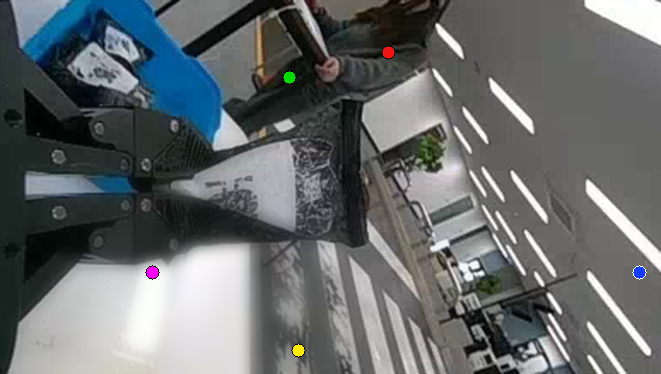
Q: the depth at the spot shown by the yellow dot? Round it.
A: 2.2 meters
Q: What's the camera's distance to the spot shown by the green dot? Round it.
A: 1.6 meters
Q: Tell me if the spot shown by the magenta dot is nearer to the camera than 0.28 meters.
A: No
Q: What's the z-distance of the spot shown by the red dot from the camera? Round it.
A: 1.6 meters
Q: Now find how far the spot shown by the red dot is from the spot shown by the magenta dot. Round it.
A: 1.4 meters
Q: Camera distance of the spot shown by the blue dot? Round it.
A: 3.8 meters
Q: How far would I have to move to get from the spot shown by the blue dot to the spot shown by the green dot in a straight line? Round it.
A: 4.3 meters
